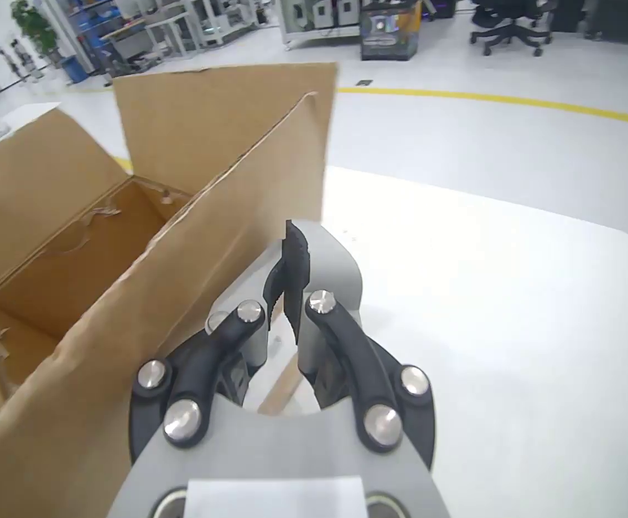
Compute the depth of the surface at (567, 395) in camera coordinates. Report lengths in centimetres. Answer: about 25.8 centimetres
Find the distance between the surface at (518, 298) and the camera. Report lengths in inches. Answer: about 12.6 inches
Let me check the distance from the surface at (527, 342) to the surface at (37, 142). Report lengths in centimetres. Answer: about 59.6 centimetres
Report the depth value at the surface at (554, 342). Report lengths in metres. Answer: about 0.287 metres
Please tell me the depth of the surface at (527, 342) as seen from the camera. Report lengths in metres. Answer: about 0.292 metres
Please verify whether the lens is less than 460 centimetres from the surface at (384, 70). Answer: yes
